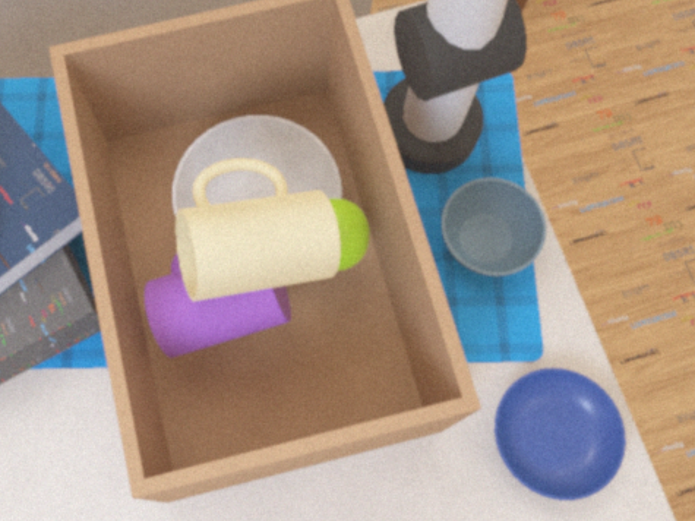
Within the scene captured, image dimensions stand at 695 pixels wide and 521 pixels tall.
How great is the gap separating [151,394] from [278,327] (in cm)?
13.9

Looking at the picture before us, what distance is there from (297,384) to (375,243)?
0.157 metres

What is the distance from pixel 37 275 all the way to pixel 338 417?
306mm

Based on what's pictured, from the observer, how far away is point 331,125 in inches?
33.69

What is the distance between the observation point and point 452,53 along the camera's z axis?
0.665 m

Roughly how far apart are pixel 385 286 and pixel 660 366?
3.308ft

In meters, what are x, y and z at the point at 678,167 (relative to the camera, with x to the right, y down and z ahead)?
(0.681, -0.193, 1.757)

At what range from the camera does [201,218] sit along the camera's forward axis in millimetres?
606

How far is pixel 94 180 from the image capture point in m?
0.681

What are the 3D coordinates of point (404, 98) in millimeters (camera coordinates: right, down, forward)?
(57, -163, 834)

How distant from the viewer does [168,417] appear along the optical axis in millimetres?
755

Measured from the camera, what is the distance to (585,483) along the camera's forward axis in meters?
0.753

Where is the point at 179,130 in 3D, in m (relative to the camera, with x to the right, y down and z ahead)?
(-0.176, -0.135, 0.844)

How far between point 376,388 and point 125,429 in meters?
0.267

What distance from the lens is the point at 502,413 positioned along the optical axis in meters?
0.765

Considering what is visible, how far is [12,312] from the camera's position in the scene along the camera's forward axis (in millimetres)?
713

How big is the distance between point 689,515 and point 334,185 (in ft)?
3.666

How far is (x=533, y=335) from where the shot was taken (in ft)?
2.638
